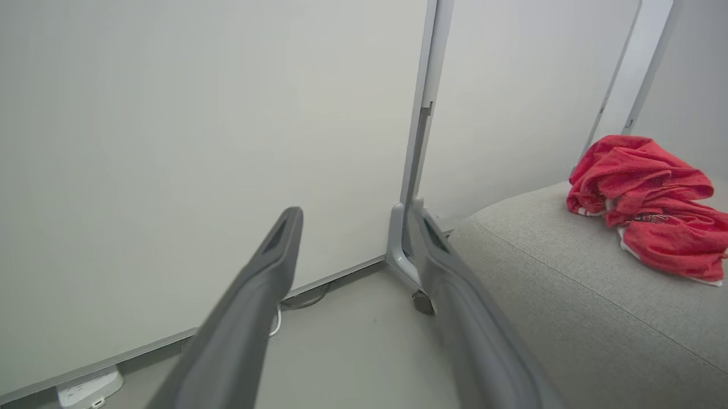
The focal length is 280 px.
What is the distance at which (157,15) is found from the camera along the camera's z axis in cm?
34.3

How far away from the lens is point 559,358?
14.30 inches

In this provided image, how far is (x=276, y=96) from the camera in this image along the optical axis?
46.5 centimetres

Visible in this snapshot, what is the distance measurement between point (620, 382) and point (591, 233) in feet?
0.679

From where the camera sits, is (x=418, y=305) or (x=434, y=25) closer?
(x=434, y=25)

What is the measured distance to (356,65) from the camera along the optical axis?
52.3 cm

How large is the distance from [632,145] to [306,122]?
21.56 inches

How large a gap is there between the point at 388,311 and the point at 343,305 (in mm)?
118

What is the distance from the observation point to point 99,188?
37.9cm

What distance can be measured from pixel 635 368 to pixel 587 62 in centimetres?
116.5

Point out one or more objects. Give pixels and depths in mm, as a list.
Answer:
- clothing (643, 193): 371 mm
- seat (569, 295): 362 mm

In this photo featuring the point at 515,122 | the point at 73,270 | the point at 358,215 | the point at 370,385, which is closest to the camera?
the point at 73,270

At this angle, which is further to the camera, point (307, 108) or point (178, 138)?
point (307, 108)

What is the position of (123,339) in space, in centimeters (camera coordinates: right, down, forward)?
(-42.9, 25.9, 47.9)

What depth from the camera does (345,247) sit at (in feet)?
2.289

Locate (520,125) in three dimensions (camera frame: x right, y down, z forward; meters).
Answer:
(0.538, -0.238, 0.940)

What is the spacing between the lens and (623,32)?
1104 millimetres

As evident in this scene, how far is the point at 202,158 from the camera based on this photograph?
439mm
